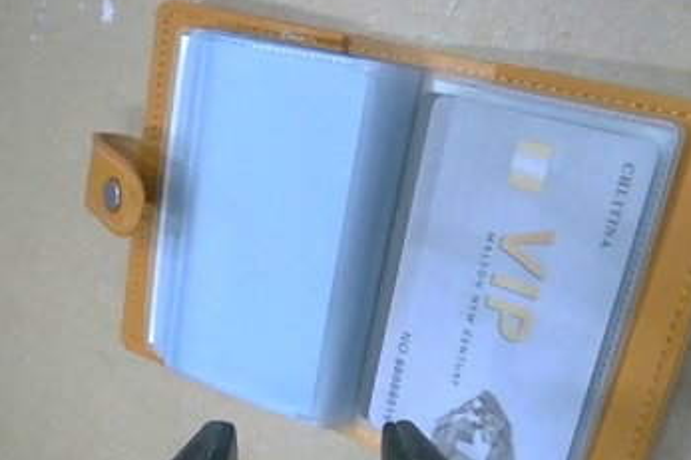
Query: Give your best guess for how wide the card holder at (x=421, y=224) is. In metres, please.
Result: Side to side, the width of the card holder at (x=421, y=224) is about 0.098m.
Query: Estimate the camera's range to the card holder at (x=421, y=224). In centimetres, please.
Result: Looking through the camera, the card holder at (x=421, y=224) is about 20.8cm away.
